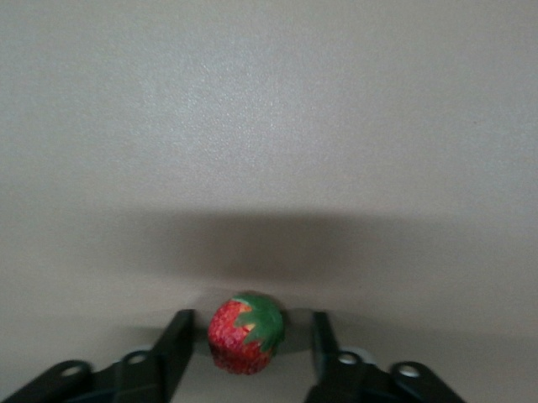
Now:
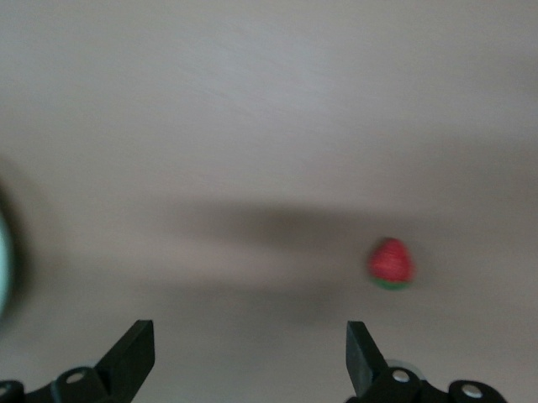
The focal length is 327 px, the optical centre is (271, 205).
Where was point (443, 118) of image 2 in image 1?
[386, 157]
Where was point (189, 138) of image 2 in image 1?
out of view
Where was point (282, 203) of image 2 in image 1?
[135, 306]
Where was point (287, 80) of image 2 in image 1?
[123, 105]
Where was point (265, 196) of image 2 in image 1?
[105, 297]
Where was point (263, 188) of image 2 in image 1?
[101, 284]
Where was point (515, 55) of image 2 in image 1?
[490, 54]
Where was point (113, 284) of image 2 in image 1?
out of view
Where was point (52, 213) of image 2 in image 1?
out of view
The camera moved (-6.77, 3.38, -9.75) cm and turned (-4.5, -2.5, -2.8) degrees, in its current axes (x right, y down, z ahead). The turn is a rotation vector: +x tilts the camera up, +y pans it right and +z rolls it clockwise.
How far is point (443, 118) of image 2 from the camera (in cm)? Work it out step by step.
Same point in image 1: (386, 157)
Lens distortion: small
With the camera's turn undone = (386, 157) rotated by (4.5, 2.5, 2.8) degrees = (407, 136)
Shift in x = 407 − 443 = -36 px
Pixels from centre = 407 − 271 = 136 px
Depth = (focal length × move right − pixels from centre × move ahead) ÷ shift = (327 × (-6.77) − 136 × (-9.75)) ÷ (-36) = (-2213.79 − (-1326)) ÷ (-36) = -887.79 ÷ (-36) = 24.7 cm
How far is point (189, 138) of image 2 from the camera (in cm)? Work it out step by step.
Same point in image 1: out of view, so can't triangulate
Estimated depth ≈ 24.9 cm
